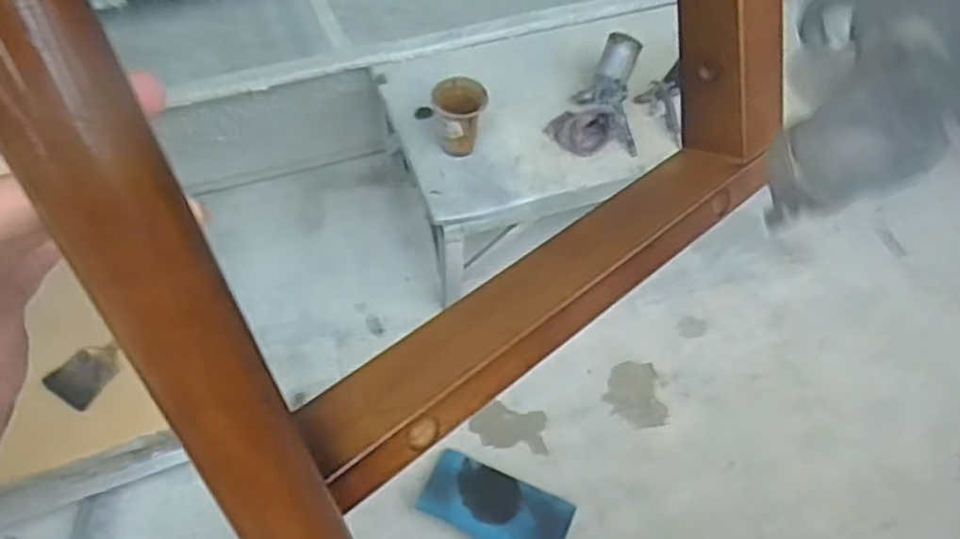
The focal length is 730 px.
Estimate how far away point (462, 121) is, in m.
1.456
